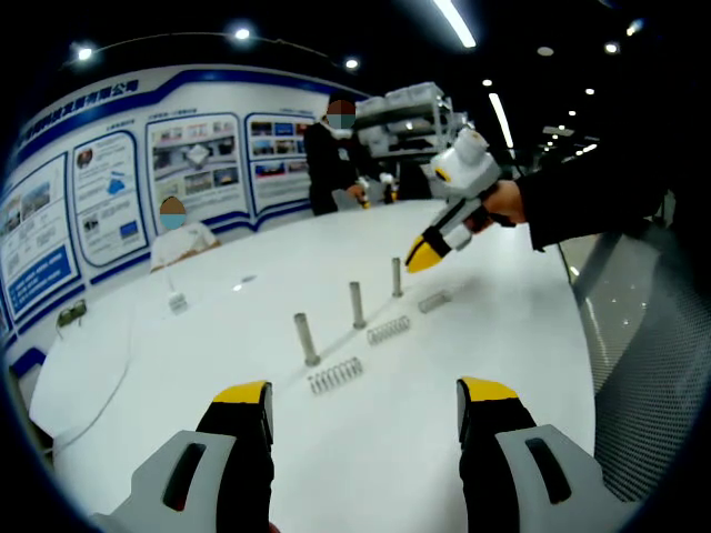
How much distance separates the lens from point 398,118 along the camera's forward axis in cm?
234.6

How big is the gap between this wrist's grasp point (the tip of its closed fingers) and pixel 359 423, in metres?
0.07

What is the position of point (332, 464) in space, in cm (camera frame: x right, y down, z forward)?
(-1.9, 13.4, 12.3)

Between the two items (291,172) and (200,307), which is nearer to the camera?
(200,307)

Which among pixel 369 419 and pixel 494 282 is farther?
pixel 494 282

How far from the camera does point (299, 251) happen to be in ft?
2.12

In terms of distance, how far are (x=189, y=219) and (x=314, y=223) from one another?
1412 millimetres

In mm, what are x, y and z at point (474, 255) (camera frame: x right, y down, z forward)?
(253, -37, 477)

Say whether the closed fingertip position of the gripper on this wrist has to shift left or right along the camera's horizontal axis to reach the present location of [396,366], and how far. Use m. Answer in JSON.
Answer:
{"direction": "right", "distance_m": 0.031}

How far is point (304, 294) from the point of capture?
1.262 ft

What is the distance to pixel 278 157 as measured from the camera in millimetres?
2209

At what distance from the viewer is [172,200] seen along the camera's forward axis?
57.60 inches

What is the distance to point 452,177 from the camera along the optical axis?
25.3 cm

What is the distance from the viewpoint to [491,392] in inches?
3.27

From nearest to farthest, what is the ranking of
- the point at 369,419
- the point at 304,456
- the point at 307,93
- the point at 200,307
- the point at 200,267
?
the point at 304,456 → the point at 369,419 → the point at 200,307 → the point at 200,267 → the point at 307,93

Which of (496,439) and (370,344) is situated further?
(370,344)

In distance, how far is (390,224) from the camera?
870mm

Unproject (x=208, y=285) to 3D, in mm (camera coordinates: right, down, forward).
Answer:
(-356, 31, 470)

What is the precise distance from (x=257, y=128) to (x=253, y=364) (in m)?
2.49

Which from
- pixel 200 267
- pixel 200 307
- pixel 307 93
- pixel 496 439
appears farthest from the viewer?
pixel 307 93

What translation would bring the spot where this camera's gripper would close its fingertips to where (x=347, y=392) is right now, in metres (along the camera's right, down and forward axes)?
(-0.015, 0.048, 0.074)

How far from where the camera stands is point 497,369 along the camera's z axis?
18.5cm

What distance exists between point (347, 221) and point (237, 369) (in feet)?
2.90

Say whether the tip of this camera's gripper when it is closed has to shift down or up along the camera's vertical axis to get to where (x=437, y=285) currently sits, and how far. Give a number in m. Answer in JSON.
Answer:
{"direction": "up", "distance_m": 0.037}

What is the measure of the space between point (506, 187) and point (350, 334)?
27.0 centimetres

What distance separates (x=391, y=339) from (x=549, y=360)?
18.1cm

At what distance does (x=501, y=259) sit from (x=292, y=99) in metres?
2.80
